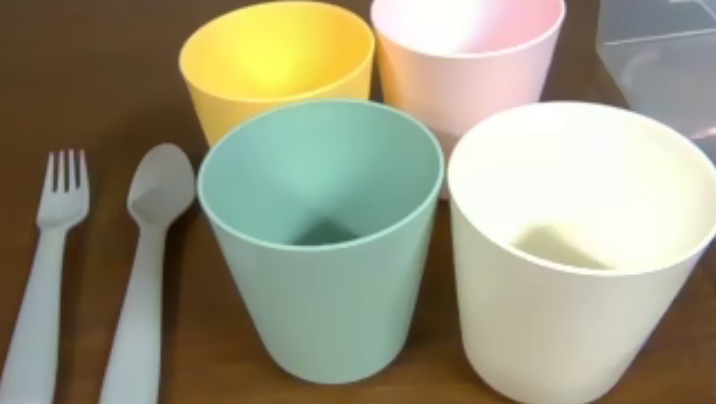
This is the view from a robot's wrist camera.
What's the depth of the spot at pixel (5,139) in this frame?
[a] 0.188 m
[b] 0.402 m
[c] 0.860 m
[b]
which of the spot at pixel (157,83) and the spot at pixel (65,280) does the camera see from farther away
[a] the spot at pixel (157,83)
[b] the spot at pixel (65,280)
[a]
Compute the depth of the spot at pixel (43,108) in camera coordinates.
[a] 0.197 m
[b] 0.424 m
[c] 0.289 m
[d] 0.622 m
[b]
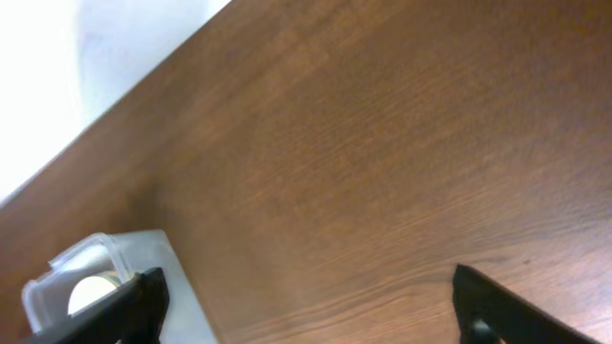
What's the depth of the spot at pixel (323,294) in this frame?
[a] 0.165 m
[b] 0.363 m
[b]
Compute the depth of the spot at pixel (315,266) in camera coordinates.
[a] 0.229 m
[b] 0.367 m
[b]
